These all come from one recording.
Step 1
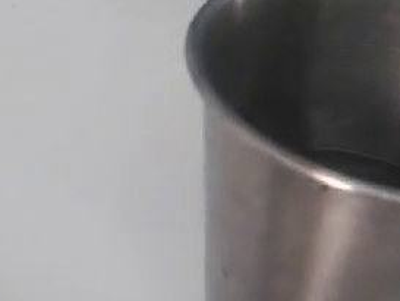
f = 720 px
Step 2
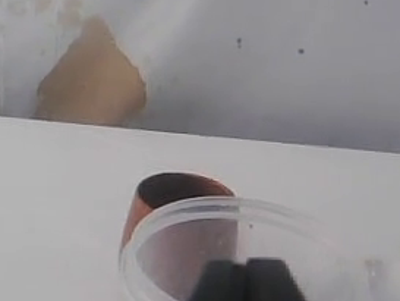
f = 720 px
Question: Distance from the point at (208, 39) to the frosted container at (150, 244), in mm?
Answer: 451

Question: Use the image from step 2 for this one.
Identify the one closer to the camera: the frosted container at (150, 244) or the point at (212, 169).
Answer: frosted container at (150, 244)

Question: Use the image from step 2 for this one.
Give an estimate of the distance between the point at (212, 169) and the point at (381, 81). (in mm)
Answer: 226

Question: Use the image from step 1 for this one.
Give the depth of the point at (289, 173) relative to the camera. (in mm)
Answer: 115

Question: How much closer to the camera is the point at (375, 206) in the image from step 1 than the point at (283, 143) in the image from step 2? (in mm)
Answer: 674

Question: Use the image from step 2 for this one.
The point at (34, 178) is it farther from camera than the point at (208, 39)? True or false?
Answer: false

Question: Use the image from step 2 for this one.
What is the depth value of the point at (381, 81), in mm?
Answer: 764

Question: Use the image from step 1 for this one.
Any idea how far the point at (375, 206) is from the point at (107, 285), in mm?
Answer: 153

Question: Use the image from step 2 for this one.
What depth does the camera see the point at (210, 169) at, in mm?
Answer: 666

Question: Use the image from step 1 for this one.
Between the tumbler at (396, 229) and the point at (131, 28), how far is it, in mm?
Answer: 290

